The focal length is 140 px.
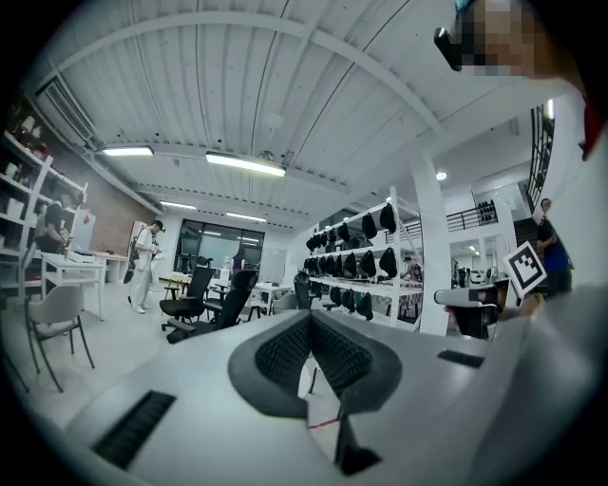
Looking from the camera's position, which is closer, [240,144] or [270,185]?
[240,144]

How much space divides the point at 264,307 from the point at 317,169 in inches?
130.33

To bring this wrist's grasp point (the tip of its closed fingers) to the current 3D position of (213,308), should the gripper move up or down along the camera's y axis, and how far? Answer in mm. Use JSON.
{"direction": "down", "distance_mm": 678}

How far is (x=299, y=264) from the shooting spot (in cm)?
529.8

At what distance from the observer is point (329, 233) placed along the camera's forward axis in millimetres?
2204

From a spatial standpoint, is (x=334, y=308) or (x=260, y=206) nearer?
(x=334, y=308)

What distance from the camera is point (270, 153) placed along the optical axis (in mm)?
1614

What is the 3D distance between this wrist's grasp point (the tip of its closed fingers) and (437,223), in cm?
173.2

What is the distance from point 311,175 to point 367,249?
175.5 cm

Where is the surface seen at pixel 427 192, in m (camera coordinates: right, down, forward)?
(1.371, -0.553, 1.292)

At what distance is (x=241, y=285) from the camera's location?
1057 mm

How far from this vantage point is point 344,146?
1825 millimetres

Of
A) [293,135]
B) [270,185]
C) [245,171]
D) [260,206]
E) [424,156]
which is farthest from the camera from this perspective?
[260,206]

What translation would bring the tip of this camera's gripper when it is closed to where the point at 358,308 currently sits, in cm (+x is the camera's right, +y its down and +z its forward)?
(50.2, 60.8, 117.9)

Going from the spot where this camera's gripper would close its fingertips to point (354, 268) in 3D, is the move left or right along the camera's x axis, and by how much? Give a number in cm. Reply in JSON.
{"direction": "right", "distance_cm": 53.5}

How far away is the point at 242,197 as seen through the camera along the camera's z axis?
3.622 meters

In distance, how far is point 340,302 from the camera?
1.698 metres

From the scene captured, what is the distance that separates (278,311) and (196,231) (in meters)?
4.488

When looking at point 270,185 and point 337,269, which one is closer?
point 337,269

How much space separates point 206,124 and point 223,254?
415.1 centimetres

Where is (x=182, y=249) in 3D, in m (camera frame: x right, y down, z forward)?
(-4.451, 0.298, 4.222)

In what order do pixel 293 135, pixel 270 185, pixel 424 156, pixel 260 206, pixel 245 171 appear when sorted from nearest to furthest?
pixel 424 156 → pixel 293 135 → pixel 245 171 → pixel 270 185 → pixel 260 206

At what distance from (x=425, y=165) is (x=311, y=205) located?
286.5 centimetres

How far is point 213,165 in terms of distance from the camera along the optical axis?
2306mm

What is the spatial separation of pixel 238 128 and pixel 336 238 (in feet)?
6.899

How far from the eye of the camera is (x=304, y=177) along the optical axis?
242.9 cm

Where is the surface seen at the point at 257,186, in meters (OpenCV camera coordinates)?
(-1.115, -1.250, 3.075)
